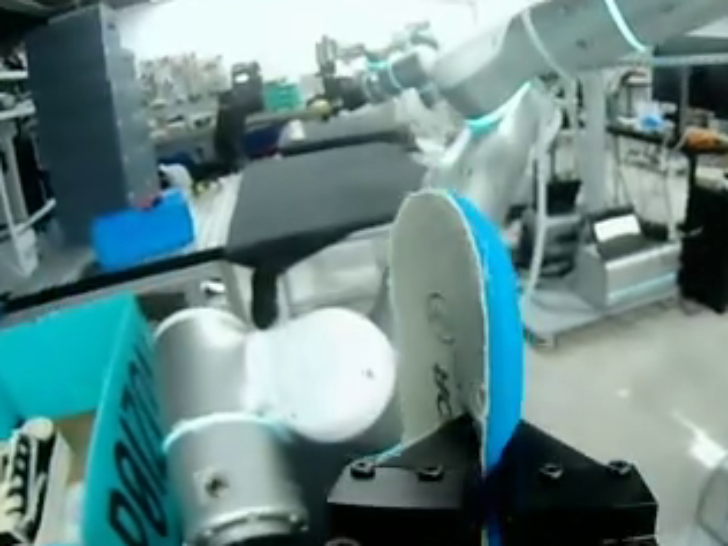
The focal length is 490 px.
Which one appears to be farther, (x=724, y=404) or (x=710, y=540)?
(x=724, y=404)

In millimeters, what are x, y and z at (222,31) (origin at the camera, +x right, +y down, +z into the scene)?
(-1602, -2415, 4476)

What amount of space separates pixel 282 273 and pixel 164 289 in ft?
1.119

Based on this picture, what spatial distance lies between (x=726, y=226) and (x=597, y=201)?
1.950ft

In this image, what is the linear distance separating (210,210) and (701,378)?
1.796 metres

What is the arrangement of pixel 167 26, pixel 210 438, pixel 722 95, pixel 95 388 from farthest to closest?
1. pixel 167 26
2. pixel 722 95
3. pixel 95 388
4. pixel 210 438

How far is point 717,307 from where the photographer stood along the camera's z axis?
68.78 inches

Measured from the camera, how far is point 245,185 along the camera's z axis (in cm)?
181.0

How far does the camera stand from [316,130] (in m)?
2.847

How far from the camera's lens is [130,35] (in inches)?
170.53

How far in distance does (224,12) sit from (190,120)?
116.6 cm

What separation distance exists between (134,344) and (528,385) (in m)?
1.410

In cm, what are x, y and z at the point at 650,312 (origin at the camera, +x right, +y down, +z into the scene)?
(123.2, 18.6, 185.0)

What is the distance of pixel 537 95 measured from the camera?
0.490 meters

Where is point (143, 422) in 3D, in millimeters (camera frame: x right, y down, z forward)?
(-236, 152, 454)

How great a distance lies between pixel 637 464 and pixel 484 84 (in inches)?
47.08

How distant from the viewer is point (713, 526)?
797 mm

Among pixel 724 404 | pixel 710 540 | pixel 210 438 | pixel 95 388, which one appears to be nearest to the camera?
pixel 210 438

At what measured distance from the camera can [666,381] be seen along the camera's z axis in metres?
1.437

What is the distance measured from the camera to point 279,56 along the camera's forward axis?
466.7cm

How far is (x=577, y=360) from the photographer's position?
1.677 m

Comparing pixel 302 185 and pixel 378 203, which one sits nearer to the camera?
pixel 378 203
